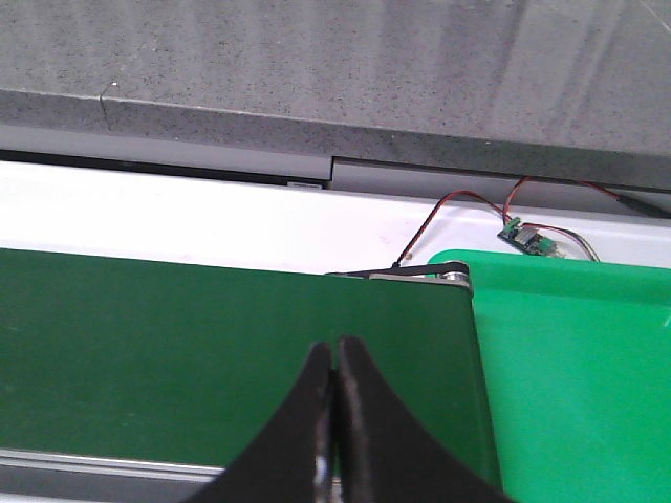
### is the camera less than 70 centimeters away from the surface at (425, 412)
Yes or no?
yes

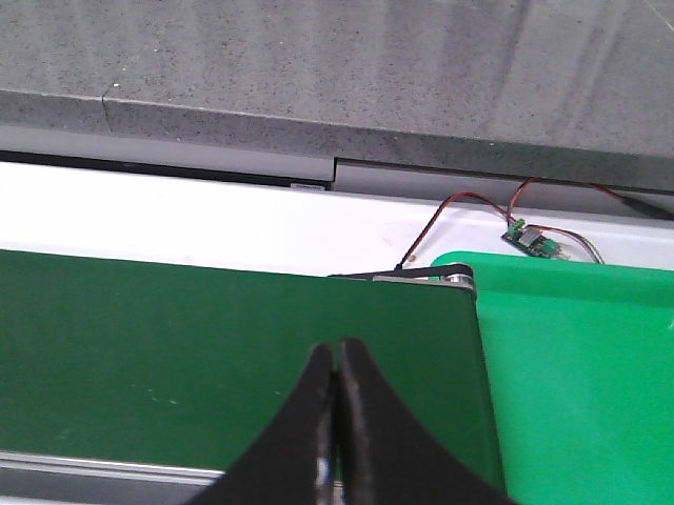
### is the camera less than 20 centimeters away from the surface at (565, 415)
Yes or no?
no

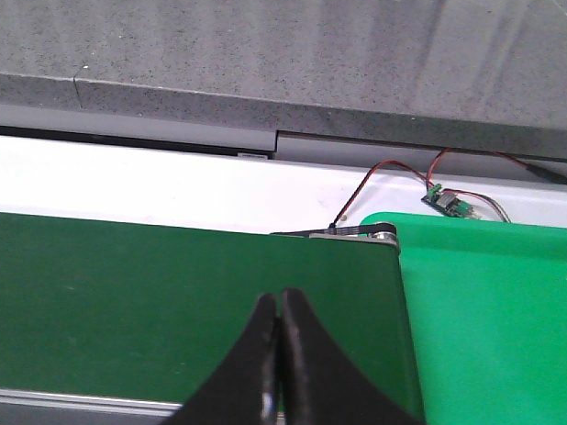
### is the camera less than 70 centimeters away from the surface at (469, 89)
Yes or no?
yes

